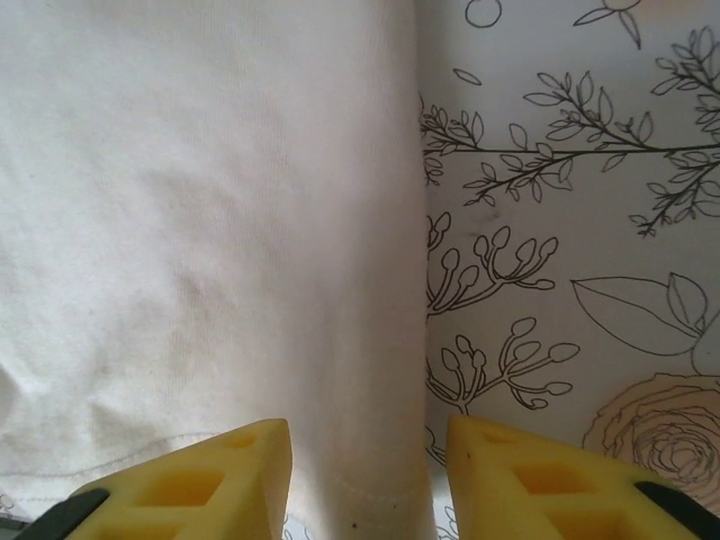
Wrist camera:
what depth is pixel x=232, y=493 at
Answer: 6.2 centimeters
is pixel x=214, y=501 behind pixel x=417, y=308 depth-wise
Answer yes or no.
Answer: no
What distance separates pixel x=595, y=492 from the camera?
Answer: 6.2 centimeters
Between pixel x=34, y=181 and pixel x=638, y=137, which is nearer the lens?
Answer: pixel x=638, y=137
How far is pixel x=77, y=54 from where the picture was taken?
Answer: 9.9 centimeters
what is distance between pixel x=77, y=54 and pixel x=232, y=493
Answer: 10.0 centimeters
